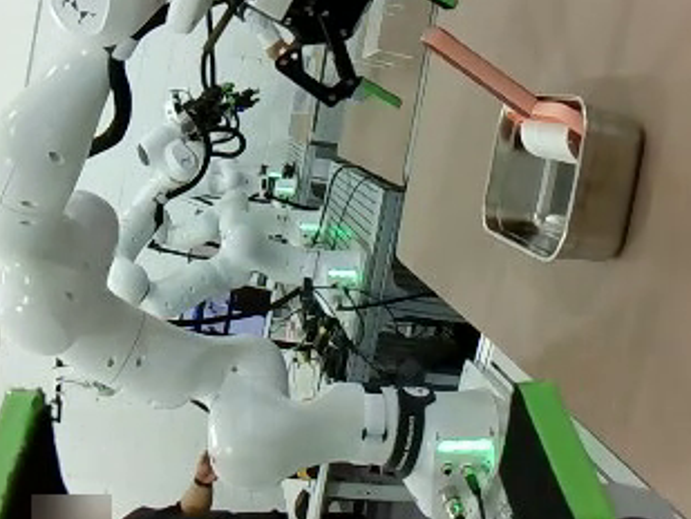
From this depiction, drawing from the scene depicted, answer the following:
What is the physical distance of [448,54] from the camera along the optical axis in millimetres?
622

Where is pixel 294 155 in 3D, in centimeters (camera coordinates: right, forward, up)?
(-27.5, 433.7, 55.8)

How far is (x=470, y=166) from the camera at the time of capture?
38.09 inches

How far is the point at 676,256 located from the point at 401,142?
63.89 inches

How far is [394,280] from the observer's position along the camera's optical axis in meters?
2.182

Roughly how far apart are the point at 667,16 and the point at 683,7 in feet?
0.071

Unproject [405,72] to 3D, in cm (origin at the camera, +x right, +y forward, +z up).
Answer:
(16.4, 212.3, 49.6)

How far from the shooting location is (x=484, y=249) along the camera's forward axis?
0.887m

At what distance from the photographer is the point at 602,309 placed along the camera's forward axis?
61.7 centimetres

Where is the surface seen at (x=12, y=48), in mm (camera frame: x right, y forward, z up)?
(-1855, 4149, 1161)

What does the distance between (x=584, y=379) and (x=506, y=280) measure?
20.3 cm

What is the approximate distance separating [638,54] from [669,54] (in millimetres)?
47

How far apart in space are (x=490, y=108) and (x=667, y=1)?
37.4 cm

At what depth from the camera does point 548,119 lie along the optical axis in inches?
24.84

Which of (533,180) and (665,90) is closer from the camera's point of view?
(665,90)

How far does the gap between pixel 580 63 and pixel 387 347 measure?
1.733 metres

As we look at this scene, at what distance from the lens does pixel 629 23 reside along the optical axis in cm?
62.2

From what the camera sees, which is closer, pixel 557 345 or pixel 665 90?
pixel 665 90

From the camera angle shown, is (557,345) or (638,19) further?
(557,345)

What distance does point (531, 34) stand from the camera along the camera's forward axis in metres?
0.832

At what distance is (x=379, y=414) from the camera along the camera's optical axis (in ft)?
3.504

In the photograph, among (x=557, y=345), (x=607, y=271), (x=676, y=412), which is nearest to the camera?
(x=676, y=412)

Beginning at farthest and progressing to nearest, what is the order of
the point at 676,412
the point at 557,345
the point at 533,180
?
the point at 533,180 → the point at 557,345 → the point at 676,412
